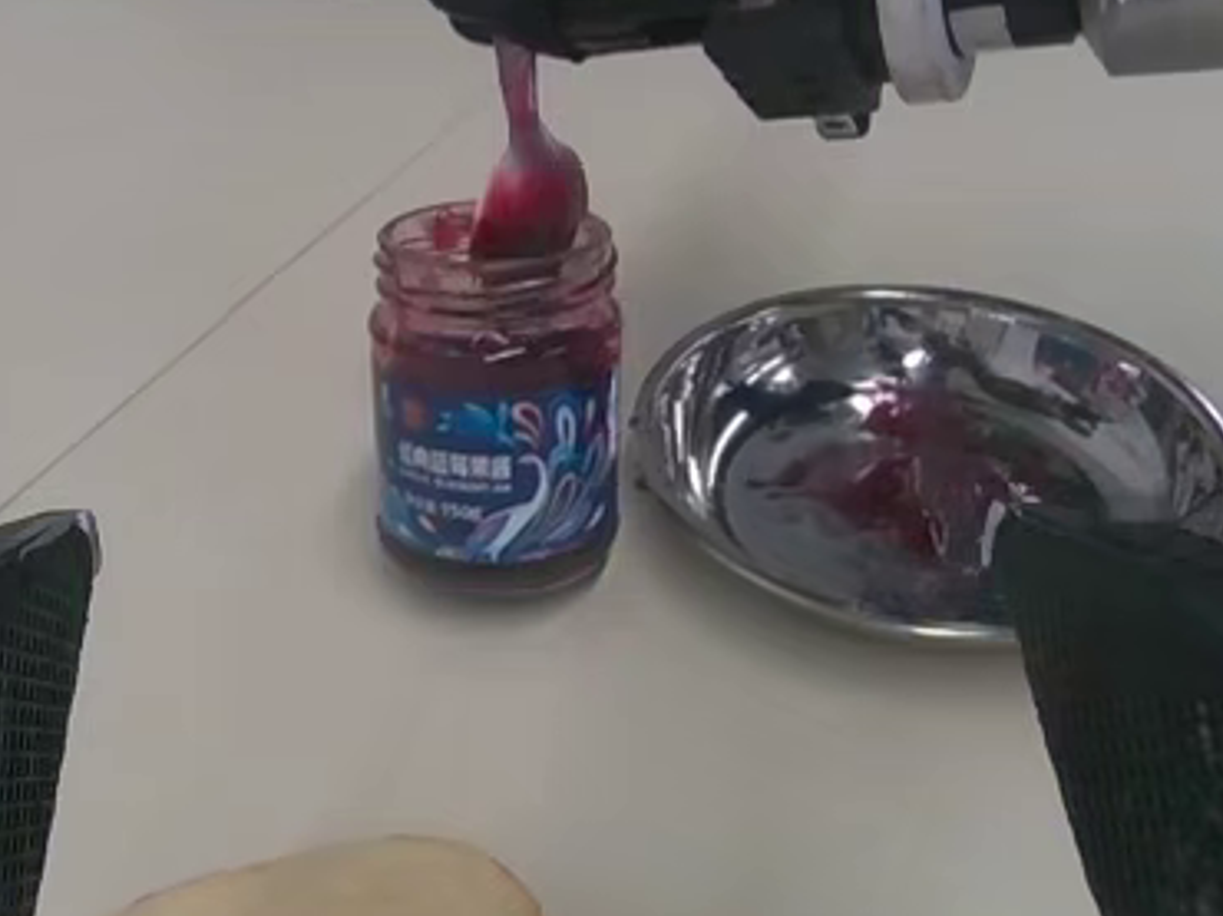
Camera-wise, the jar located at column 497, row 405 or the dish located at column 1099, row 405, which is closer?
jar
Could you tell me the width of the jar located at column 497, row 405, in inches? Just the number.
2.1
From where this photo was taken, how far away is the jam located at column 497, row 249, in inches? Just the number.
11.0
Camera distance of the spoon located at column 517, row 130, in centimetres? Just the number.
28.7
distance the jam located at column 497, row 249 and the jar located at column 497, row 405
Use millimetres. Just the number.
34
